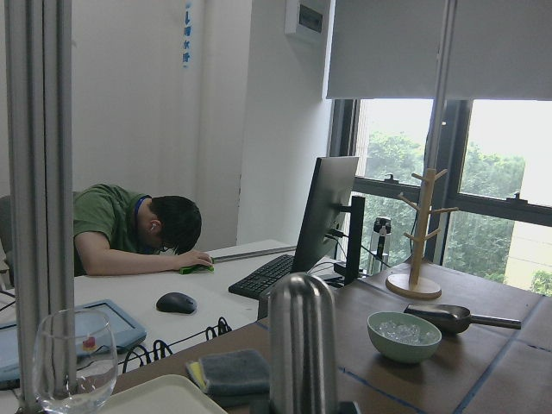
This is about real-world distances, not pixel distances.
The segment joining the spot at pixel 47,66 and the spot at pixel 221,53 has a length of 217.1 centimetres.
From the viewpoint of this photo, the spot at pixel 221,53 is 246.9 centimetres away.
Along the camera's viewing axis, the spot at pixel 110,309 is 102.4 centimetres out.
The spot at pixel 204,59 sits 254.6 centimetres from the camera.
